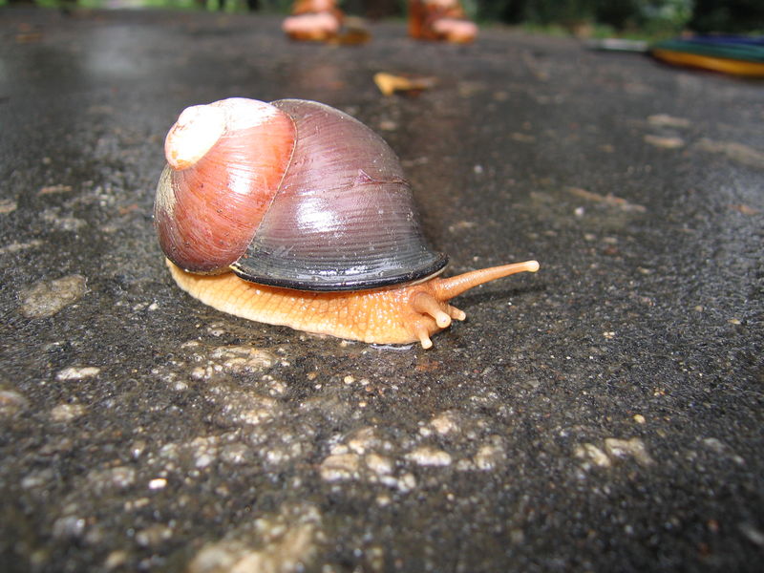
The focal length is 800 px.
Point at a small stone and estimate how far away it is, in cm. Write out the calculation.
Position in the image: (52, 296)
Edge pixels: (20, 308), (85, 283)
Span in pixels = √((85 − 20)² + (308 − 283)²) = 70 px
Real span ≈ 1.2 cm
Depth = focal length × real span / span in pixels = 800 × 1.2 / 70 = 13.7 cm
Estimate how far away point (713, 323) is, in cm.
13.6
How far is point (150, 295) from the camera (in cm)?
14.0
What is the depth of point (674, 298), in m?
0.14
